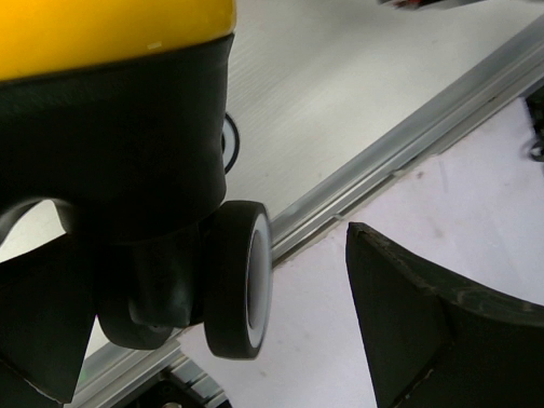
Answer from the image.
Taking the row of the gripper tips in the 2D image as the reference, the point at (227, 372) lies below it.
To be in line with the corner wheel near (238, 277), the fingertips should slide 3mm to the right.
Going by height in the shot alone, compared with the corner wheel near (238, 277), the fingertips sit higher.
